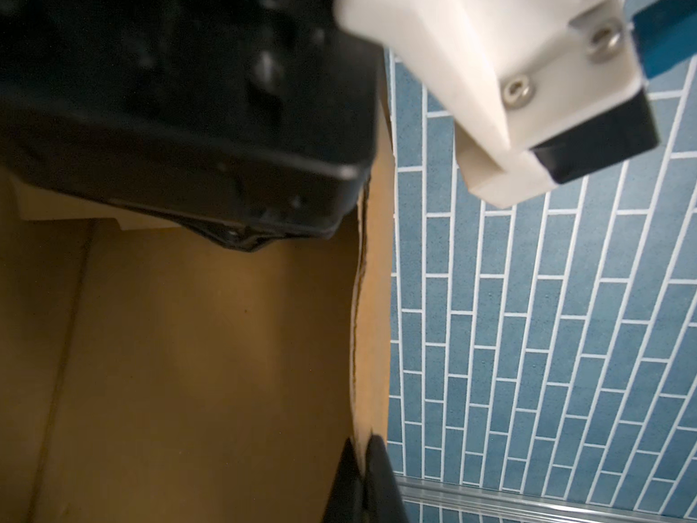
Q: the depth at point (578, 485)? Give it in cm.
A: Depth: 56.9 cm.
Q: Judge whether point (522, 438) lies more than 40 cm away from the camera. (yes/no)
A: Yes.
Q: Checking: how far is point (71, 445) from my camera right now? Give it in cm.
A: Somewhere near 16.1 cm.
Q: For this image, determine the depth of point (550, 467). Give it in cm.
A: Its depth is about 57.0 cm.
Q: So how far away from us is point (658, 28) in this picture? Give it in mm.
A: I'd estimate 66 mm.
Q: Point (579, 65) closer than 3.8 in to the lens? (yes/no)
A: Yes.
